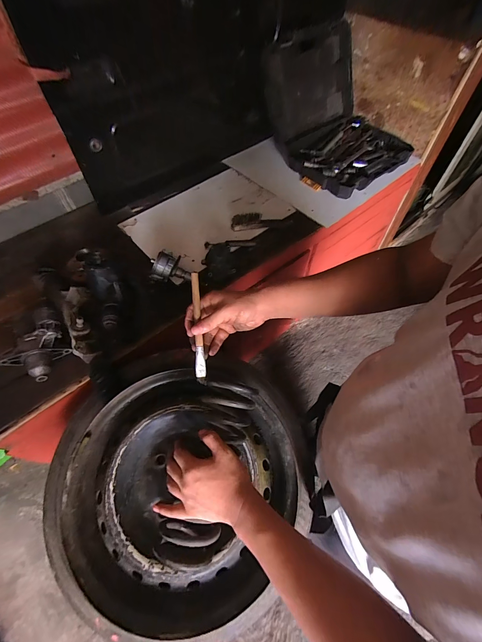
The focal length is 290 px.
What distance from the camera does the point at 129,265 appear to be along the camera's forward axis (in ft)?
2.90

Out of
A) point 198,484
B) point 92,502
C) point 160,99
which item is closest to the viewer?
point 198,484

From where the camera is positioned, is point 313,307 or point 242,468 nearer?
point 242,468

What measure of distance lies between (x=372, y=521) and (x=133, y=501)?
14.89 inches

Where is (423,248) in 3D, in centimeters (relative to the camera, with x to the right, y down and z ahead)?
(24.0, -9.5, 37.6)

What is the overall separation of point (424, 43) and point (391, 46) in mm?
108

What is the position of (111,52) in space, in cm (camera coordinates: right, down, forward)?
(-32.4, -67.1, 71.5)

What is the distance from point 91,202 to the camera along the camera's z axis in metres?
1.03

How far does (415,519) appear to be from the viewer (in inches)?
8.76

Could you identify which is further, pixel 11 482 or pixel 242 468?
pixel 11 482

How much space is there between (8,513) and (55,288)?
3.424 feet

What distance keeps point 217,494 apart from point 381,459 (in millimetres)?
214

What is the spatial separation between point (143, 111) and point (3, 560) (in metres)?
1.69

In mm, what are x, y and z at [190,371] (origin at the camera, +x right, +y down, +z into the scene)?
(-99, 98, 557)

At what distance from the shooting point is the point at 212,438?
398 mm

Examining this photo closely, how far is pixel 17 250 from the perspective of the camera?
901mm

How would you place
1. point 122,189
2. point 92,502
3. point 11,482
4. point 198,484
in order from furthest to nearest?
point 11,482 → point 122,189 → point 92,502 → point 198,484

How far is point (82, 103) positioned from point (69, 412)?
2.766 ft

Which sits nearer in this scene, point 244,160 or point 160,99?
point 160,99

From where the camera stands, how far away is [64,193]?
0.96 meters

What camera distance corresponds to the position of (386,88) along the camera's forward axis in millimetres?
1101

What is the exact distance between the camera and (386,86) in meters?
1.10

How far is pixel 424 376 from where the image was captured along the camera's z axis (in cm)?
23.2
